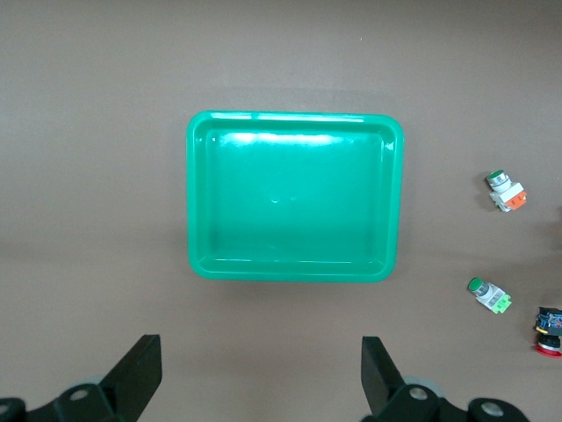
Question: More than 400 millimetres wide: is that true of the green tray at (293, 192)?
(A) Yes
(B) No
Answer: (B) No

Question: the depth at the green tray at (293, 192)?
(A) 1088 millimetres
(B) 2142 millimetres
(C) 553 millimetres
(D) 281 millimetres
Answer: (C) 553 millimetres

